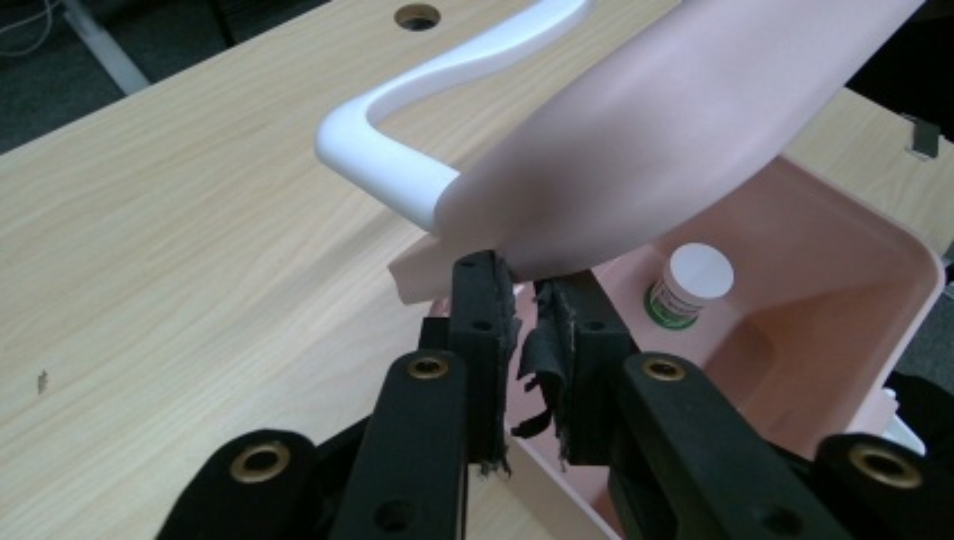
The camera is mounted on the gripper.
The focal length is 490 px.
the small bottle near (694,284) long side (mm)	64
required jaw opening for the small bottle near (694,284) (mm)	33
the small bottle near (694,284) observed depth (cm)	30.4
